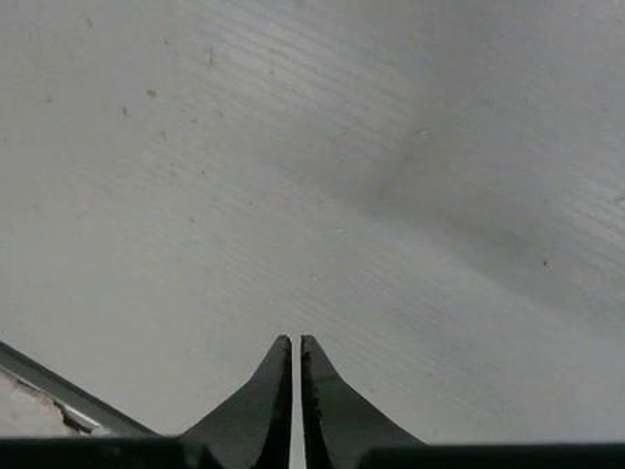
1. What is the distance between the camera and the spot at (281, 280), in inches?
8.7
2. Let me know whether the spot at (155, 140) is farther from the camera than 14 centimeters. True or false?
true
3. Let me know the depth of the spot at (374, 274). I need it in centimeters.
20.6
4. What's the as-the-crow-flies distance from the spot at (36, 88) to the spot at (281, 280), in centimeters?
12.7
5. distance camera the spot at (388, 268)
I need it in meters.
0.203
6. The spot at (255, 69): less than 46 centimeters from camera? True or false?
true
